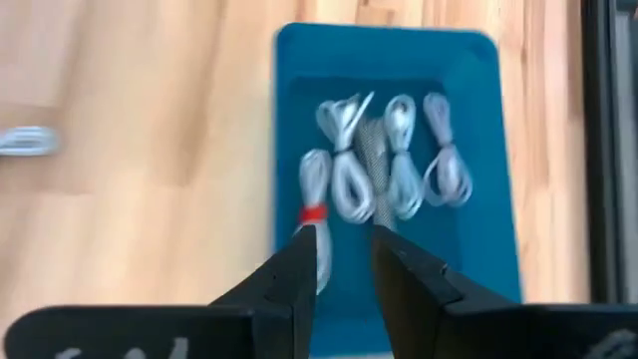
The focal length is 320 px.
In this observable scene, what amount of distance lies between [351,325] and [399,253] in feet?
0.766

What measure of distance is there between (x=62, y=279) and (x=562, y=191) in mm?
478

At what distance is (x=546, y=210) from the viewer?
32.0 centimetres

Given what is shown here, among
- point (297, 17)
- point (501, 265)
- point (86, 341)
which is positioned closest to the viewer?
point (86, 341)

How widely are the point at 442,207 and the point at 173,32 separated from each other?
12.43 inches

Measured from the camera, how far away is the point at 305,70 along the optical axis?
1.000 feet

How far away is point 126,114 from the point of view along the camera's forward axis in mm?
301

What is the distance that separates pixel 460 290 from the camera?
0.063 meters

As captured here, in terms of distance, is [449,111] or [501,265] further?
[449,111]

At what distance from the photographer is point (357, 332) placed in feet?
0.941

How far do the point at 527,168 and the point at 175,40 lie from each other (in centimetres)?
37.7

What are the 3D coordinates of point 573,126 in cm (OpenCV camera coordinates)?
(27.2, -5.9, 33.6)

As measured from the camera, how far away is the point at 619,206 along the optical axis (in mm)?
311

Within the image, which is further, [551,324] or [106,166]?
[106,166]

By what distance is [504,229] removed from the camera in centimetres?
27.0

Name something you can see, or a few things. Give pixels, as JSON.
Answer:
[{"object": "red band", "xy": [311, 211]}]

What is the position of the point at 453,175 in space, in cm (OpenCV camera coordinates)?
(13.0, -0.7, 30.6)

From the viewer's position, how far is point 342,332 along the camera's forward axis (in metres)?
0.285
